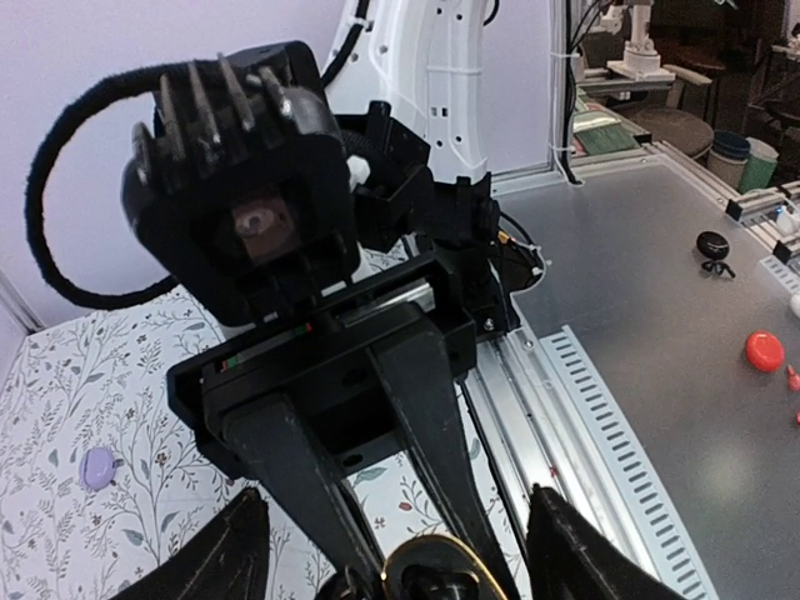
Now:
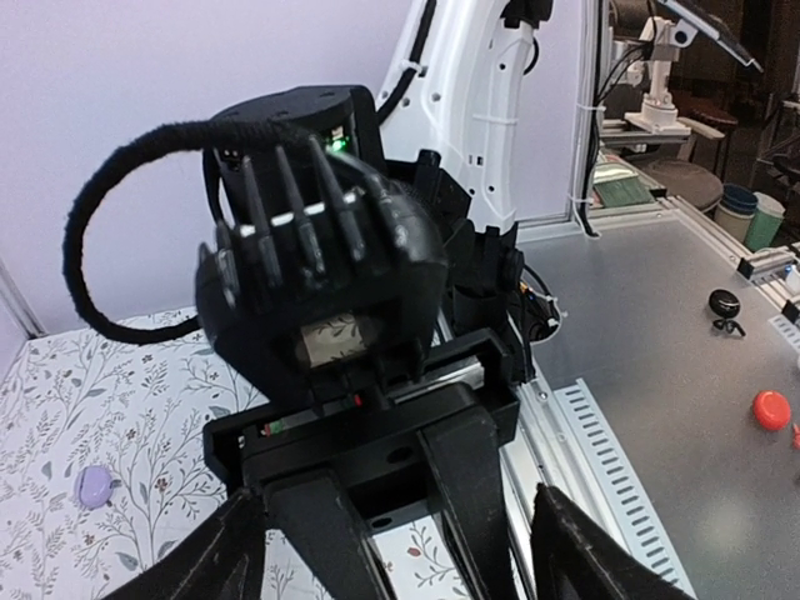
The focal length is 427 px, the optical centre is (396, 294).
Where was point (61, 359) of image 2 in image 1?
[60, 349]
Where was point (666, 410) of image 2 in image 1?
[656, 354]
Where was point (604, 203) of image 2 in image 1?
[587, 151]
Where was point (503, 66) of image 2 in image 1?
[459, 17]
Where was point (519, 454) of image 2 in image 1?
[505, 402]
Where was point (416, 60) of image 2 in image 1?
[363, 16]
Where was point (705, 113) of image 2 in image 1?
[692, 59]
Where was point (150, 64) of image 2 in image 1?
[119, 51]
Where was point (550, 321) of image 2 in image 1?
[534, 270]
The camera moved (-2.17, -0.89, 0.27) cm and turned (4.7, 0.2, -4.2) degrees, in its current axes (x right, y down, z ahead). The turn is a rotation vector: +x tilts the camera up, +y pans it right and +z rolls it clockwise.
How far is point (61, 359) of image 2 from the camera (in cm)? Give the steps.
Match in image 1: (60, 349)
Lens distortion: too large to triangulate
Estimated depth ≈ 52.3 cm
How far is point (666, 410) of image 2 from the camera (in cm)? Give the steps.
Match in image 1: (656, 354)
Lens distortion: too large to triangulate
Estimated depth ≈ 37.3 cm
